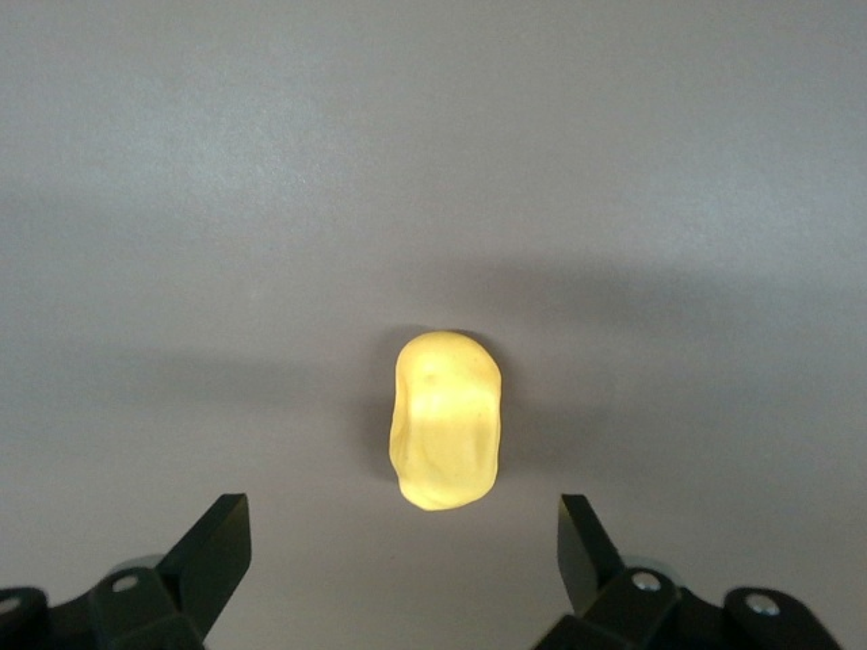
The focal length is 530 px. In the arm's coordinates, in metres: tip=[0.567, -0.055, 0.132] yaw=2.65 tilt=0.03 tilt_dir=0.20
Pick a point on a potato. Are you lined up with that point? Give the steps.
Potato: at (446, 420)
Spot straight below the gripper: (419, 448)
Error right in the picture: about 0.013 m
Error up in the picture: about 0.014 m
Picture right, in the arm's axes = (cos(yaw), sin(yaw)) = (cos(2.65), sin(2.65)) = (-0.882, 0.472)
Picture up, in the arm's axes = (-sin(yaw), cos(yaw)) = (-0.472, -0.882)
Move = error right * picture right + error up * picture up = 0.013 * (-0.882, 0.472) + 0.014 * (-0.472, -0.882) = (-0.018, -0.006) m
Goal = tip + move = (0.567, -0.055) + (-0.018, -0.006) = (0.549, -0.061) m
Distance to move = sqrt((-0.018)^2 + (-0.006)^2) = 0.019 m
Lined up (within 0.02 m)? 0.019 < 0.02, so yes
